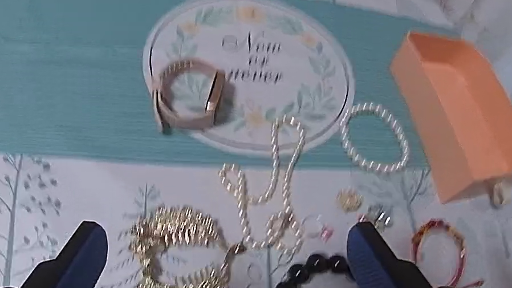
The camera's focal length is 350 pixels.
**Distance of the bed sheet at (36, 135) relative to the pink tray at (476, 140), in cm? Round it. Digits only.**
46

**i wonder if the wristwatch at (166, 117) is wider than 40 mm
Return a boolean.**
True

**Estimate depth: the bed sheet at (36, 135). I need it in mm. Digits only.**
263

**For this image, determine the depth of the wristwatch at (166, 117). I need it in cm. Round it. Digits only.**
29

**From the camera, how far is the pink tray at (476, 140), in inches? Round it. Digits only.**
13

